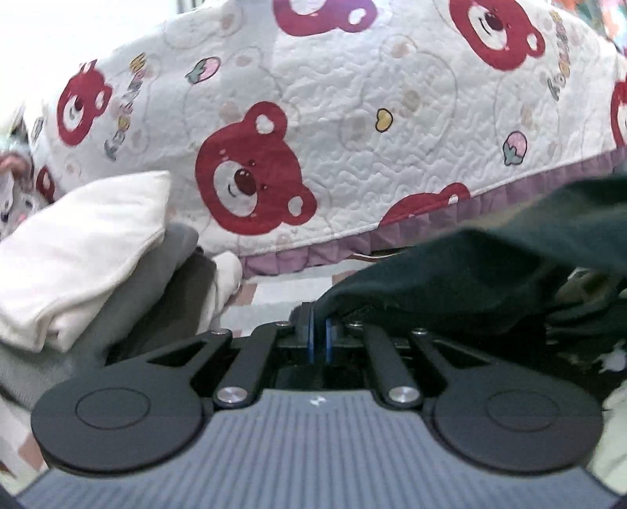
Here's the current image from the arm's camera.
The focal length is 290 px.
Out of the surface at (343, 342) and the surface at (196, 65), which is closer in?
The surface at (343, 342) is closest.
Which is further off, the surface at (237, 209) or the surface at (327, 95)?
The surface at (237, 209) is deeper.
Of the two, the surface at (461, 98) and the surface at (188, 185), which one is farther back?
The farther one is the surface at (188, 185).
